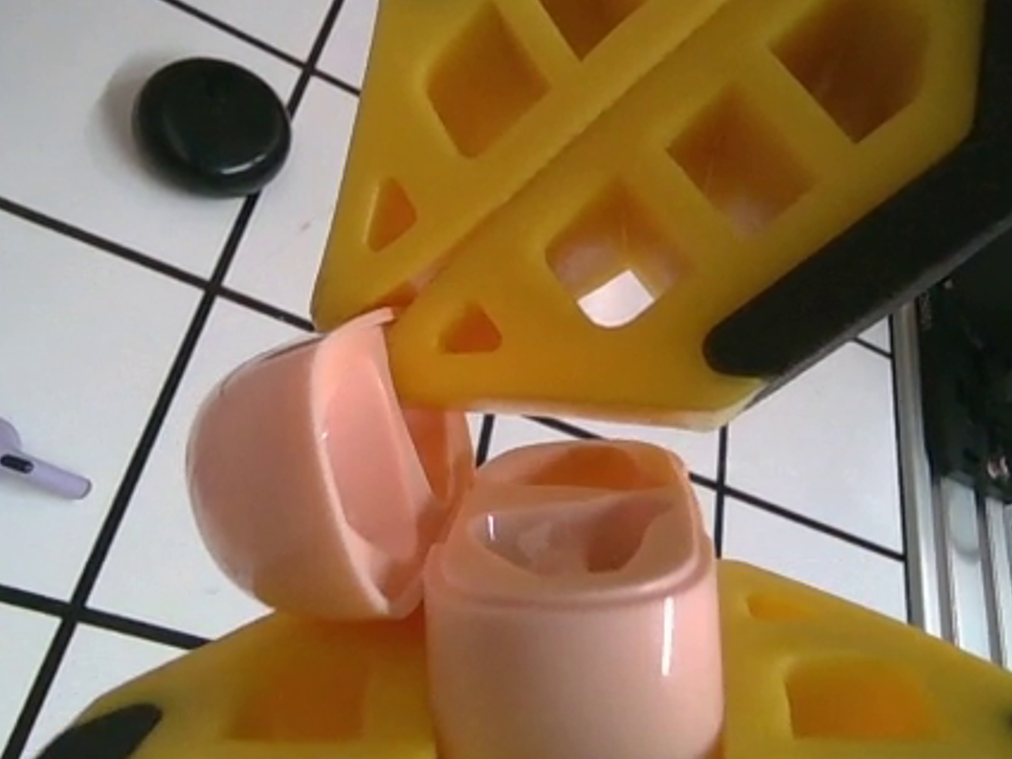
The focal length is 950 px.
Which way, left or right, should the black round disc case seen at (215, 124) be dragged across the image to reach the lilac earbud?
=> left
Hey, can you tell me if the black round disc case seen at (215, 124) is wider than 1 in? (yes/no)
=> yes
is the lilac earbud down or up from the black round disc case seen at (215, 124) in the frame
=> down
